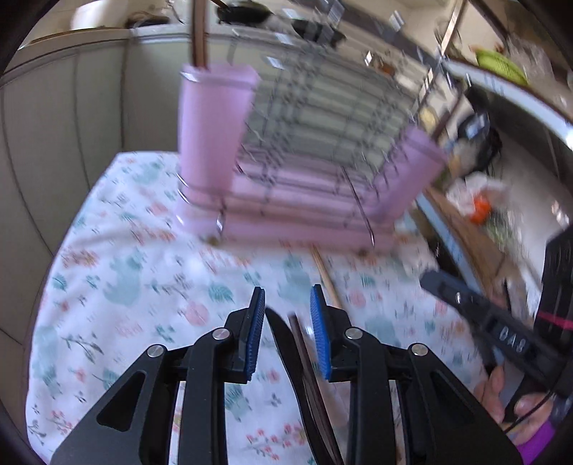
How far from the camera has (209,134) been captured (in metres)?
0.15

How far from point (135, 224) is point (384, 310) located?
0.945 feet

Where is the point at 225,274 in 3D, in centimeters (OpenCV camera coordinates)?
(-5.7, 3.6, 19.6)

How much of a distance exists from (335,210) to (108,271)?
0.24 meters

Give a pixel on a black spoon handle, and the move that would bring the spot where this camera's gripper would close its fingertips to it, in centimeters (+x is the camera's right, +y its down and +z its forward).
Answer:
[282,343], offset (-0.3, 5.4, 3.7)

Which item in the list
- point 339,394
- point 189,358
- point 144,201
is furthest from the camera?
point 144,201

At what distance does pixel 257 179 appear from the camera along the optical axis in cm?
23.6

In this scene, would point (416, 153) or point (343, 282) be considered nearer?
point (416, 153)

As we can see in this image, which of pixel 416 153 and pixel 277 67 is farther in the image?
pixel 277 67

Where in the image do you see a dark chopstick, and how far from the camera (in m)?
(304, 353), 0.164 m

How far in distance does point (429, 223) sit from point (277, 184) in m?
0.45

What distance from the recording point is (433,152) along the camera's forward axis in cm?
17.1

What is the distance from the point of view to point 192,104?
0.412ft

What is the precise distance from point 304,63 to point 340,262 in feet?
2.98

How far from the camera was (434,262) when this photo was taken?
294mm

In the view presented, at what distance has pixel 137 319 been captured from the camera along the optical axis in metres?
0.14

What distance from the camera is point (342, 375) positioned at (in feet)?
0.21

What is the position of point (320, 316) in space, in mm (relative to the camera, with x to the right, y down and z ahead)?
(15, 35, 92)

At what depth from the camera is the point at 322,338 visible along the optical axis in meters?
0.08
